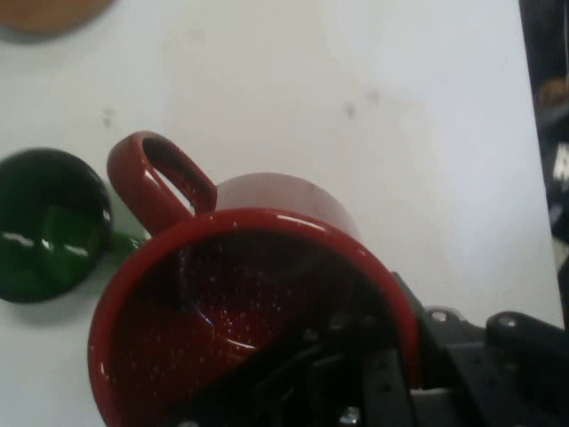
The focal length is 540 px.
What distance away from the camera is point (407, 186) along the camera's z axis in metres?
0.368

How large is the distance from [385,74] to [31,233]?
0.259m

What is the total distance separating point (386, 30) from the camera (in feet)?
1.272

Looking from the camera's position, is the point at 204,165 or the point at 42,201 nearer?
the point at 42,201

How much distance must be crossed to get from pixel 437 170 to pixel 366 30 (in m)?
0.114

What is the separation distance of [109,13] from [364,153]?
22.0 cm

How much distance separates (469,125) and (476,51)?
5.4 centimetres

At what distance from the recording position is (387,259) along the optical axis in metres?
0.361

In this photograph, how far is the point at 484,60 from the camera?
377 mm

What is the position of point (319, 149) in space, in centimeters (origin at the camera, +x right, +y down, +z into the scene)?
(2.4, -4.5, 37.9)

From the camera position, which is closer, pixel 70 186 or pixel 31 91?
pixel 70 186

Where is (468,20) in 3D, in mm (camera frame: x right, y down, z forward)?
(130, -136, 383)

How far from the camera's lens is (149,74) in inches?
15.74

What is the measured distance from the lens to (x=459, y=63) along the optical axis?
1.242 feet

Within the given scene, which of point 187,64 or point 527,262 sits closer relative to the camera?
point 527,262

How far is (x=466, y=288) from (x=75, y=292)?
26.8cm

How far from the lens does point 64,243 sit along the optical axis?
344mm

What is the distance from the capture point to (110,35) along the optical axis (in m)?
0.408

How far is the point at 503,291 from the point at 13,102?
374 mm

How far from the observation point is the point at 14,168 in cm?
32.9

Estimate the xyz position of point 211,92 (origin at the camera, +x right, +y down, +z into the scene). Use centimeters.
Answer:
(-5.4, -8.8, 39.3)
